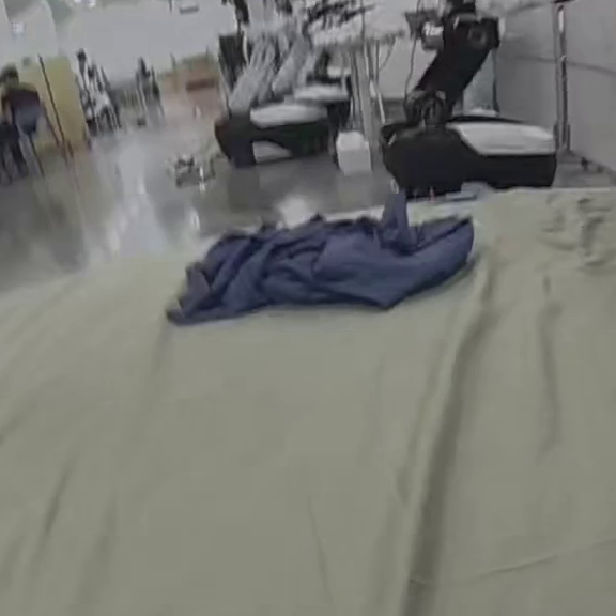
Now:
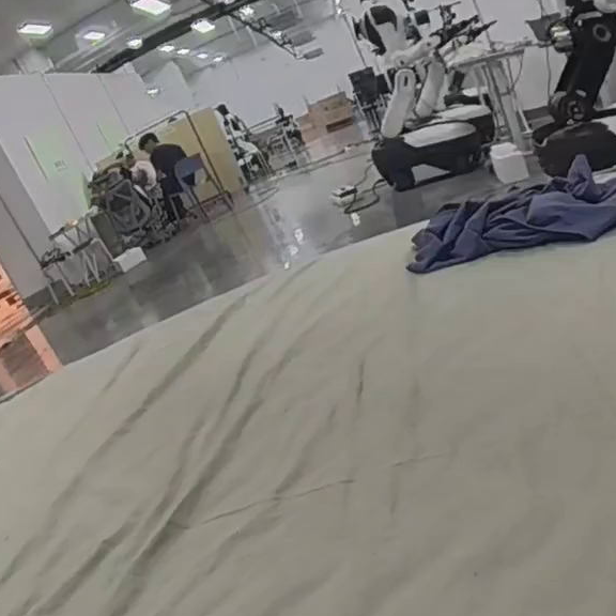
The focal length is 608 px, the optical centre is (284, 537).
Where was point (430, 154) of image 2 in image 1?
[275, 134]
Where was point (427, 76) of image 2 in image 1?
[290, 51]
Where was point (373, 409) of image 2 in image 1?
[55, 559]
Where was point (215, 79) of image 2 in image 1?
[84, 23]
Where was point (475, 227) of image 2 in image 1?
[253, 272]
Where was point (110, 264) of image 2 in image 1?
out of view
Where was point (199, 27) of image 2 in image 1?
out of view
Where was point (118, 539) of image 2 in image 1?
out of view
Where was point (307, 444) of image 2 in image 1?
out of view
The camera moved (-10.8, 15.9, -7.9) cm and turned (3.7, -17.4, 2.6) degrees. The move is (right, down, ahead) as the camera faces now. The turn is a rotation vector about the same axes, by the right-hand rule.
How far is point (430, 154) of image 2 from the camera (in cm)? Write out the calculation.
Same point in image 1: (275, 134)
Lens distortion: too large to triangulate
Depth ≈ 335.9 cm
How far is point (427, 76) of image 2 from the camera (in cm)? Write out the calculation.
Same point in image 1: (290, 51)
Lens distortion: too large to triangulate
Depth ≈ 316.2 cm
